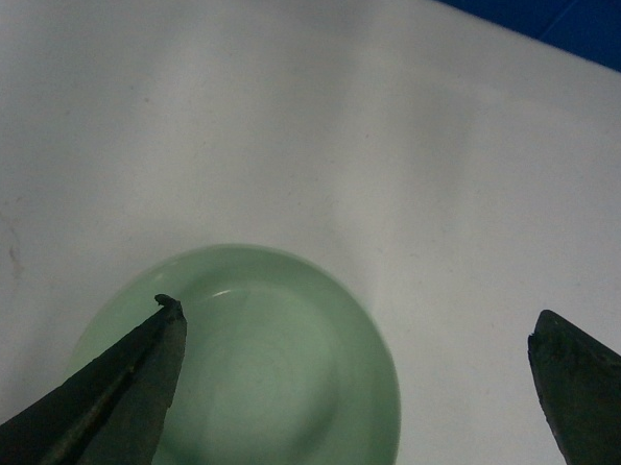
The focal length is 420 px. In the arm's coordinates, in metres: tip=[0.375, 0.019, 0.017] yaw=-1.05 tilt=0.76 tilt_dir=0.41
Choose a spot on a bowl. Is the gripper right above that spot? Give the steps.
Bowl: pixel (283, 371)
Where the gripper would land: (320, 317)
Gap right in the image: about -0.016 m
Gap up in the image: about -0.024 m
Image right, in the arm's axes = (cos(yaw), sin(yaw)) = (cos(-1.05), sin(-1.05)) = (0.498, -0.867)
Image up, in the arm's axes = (-sin(yaw), cos(yaw)) = (0.867, 0.498)
Move = gap right * image right + gap up * image up = -0.016 * (0.498, -0.867) + (-0.024) * (0.867, 0.498) = (-0.029, 0.002) m
Goal = tip + move = (0.375, 0.019) + (-0.029, 0.002) = (0.346, 0.021) m
Distance to move = sqrt((-0.029)^2 + 0.002^2) = 0.029 m
Lined up (within 0.02 m)? 0.029 >= 0.02, so no
